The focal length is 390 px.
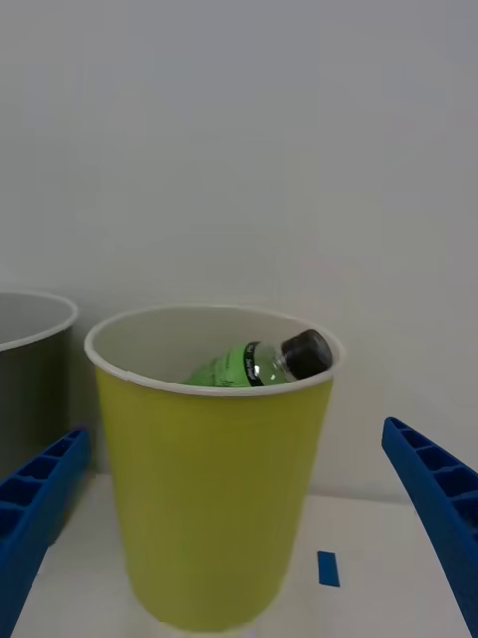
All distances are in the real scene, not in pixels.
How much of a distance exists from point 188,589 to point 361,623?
0.509ft

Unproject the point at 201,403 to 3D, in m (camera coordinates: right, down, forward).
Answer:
(-0.021, 0.049, 0.232)

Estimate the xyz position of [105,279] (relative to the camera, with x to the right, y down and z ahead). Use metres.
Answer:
(-0.140, -0.042, 0.411)

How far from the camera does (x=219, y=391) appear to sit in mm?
227

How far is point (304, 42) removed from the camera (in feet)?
1.09

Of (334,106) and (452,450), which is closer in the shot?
(334,106)

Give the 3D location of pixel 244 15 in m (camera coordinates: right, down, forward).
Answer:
(0.006, -0.261, 0.332)

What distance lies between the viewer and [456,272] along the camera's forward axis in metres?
0.39

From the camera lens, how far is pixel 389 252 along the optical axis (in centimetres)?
38.3

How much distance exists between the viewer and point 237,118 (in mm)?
355

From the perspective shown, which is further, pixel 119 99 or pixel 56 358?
pixel 119 99

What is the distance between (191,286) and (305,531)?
0.956 ft

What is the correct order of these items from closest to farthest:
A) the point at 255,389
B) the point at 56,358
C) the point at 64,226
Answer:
the point at 255,389
the point at 56,358
the point at 64,226

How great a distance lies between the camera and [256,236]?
38.6 centimetres

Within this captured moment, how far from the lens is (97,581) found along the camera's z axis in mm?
350

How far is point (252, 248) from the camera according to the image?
15.38 inches

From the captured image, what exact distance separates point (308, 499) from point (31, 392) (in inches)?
13.29

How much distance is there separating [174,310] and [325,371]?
0.591 feet

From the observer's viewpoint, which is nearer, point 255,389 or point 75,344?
point 255,389

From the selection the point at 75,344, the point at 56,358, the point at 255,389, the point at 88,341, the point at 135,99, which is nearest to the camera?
the point at 255,389

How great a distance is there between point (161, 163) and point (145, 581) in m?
0.37

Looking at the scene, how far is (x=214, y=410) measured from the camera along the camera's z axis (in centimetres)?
23.4

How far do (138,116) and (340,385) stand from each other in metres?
0.34
